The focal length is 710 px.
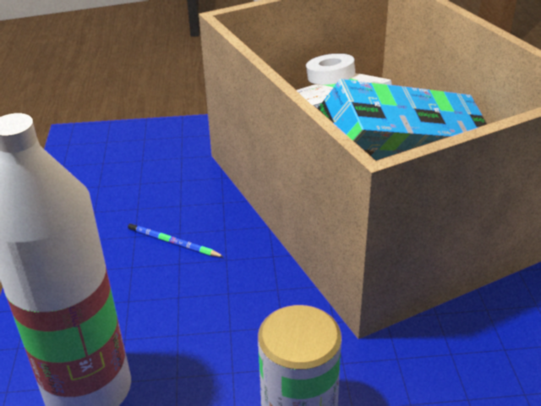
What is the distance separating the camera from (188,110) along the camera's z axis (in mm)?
2676

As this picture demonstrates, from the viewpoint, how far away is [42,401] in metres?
0.71

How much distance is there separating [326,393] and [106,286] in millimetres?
219

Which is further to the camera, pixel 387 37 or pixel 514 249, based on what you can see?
pixel 387 37

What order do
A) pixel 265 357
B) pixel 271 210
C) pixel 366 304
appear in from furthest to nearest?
pixel 271 210, pixel 366 304, pixel 265 357

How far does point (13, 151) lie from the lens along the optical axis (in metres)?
0.53

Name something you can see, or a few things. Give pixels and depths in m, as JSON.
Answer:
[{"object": "bottle", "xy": [57, 275], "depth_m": 0.571}, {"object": "can", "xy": [299, 358], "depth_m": 0.603}, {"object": "pencil", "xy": [173, 240], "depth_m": 0.886}]

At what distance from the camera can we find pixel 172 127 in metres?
1.11

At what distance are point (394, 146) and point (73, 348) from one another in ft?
1.35

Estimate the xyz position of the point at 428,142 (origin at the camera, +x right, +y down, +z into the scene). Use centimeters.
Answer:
(18.3, -7.0, 82.1)

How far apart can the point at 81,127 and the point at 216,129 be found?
0.26m

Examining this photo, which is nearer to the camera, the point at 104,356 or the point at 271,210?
the point at 104,356

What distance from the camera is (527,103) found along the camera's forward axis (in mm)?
832

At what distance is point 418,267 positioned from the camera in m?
0.74

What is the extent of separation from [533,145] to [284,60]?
0.40m

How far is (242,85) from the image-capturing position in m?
0.85

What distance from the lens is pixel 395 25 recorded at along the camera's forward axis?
40.38 inches

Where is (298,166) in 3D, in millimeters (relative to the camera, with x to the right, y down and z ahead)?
(31, -40, 767)
